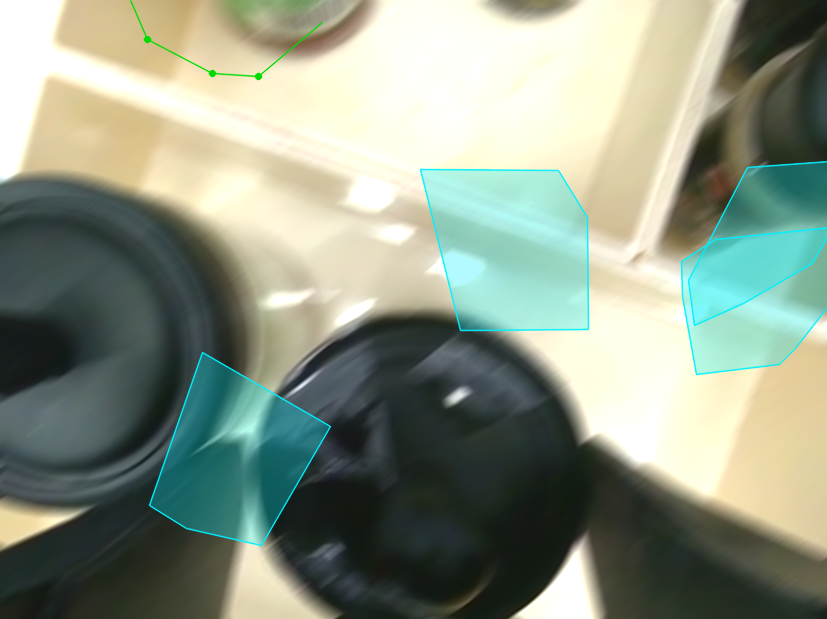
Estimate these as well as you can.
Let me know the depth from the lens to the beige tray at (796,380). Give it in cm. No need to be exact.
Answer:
21 centimetres
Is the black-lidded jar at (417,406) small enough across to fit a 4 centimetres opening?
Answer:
No
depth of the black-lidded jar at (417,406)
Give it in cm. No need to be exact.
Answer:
12 centimetres
